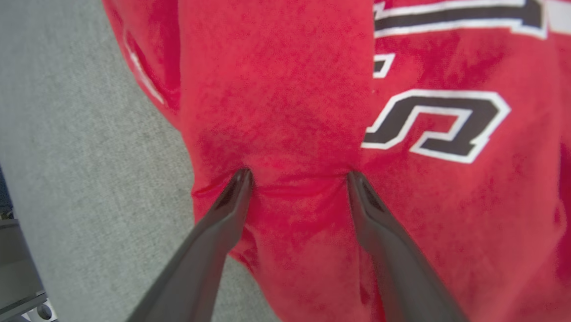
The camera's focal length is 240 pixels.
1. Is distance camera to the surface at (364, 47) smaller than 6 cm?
nope
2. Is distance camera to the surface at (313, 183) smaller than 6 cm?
nope
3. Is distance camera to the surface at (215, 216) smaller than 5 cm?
nope
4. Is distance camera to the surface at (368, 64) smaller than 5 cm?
nope
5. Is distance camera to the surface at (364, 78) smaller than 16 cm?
yep
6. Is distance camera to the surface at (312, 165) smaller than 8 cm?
nope
